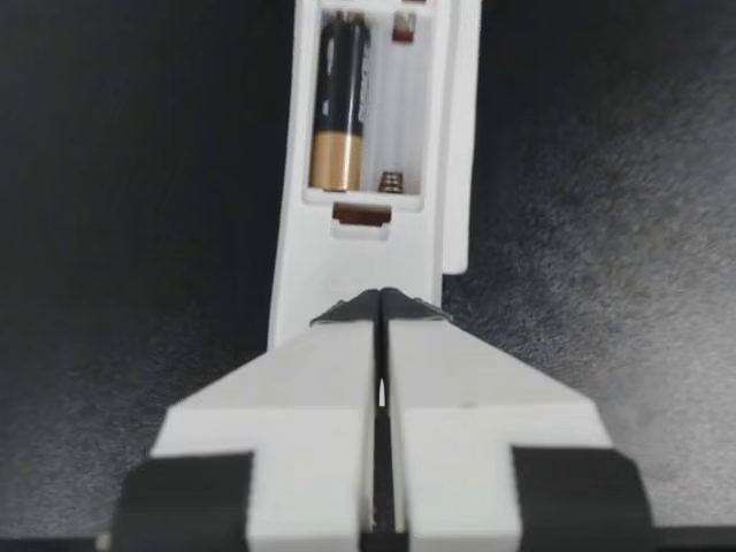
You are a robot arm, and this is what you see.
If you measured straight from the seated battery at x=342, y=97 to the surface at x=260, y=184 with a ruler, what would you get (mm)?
They're about 41 mm apart.
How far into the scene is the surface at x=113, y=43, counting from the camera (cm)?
Close to 22.5 cm.
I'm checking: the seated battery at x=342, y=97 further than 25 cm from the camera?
no
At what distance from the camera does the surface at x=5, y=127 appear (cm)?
Roughly 22.4 cm from the viewpoint.
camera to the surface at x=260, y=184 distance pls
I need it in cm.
Its depth is about 22.4 cm.
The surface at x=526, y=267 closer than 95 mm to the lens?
no
